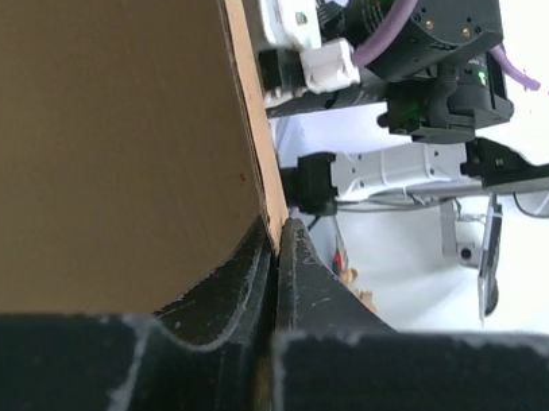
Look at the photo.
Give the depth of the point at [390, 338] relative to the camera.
It's 0.033 m away.
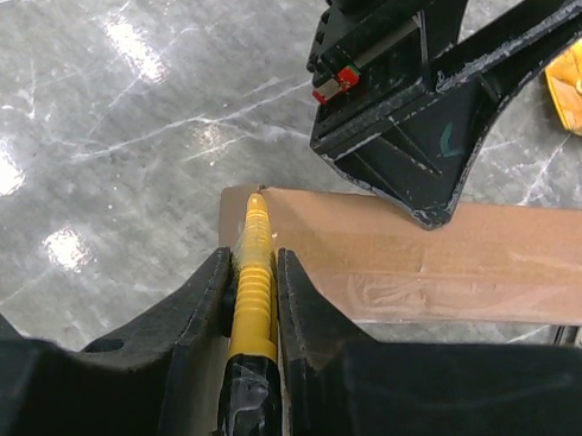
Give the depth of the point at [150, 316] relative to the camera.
It's 0.091 m away.
